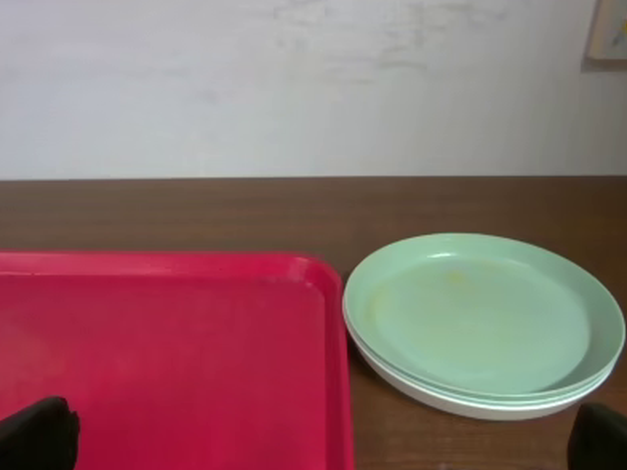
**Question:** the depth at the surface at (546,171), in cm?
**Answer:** The surface at (546,171) lies at roughly 63.8 cm from the camera.

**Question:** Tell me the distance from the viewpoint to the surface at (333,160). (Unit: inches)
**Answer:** The range from the camera to the surface at (333,160) is 24.5 in.

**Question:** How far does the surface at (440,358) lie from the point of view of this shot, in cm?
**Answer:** The surface at (440,358) appears at a camera distance of 34.7 cm.

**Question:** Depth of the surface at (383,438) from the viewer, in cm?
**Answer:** The camera sees the surface at (383,438) at a depth of 29.7 cm.

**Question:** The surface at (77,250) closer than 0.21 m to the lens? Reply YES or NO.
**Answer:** NO

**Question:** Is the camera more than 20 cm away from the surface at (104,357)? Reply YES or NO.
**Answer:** YES

